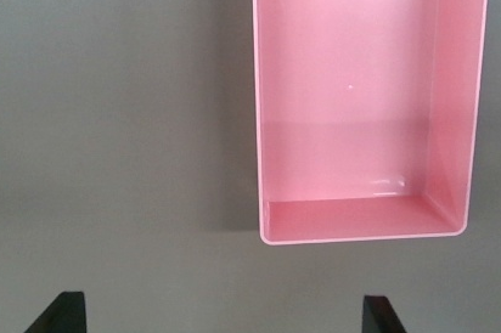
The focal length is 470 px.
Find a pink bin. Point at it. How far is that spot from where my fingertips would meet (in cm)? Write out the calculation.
Where the fingertips would meet: pixel (228, 304), depth ~ 16.4 cm
Pink bin: pixel (369, 30), depth ~ 58.2 cm
Forward = object depth - fingertip depth = 58.2 - 16.4 = 41.8 cm
Right of the fingertips ~ 14.6 cm
Down from the fingertips ~ -18.6 cm
Distance = sqrt(forward**2 + right**2 + down**2) = sqrt(41.8**2 + 14.6**2 + (-18.6)**2) = 48.0 cm
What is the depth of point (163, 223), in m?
0.63
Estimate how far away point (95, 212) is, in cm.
62.5
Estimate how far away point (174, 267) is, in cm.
65.2
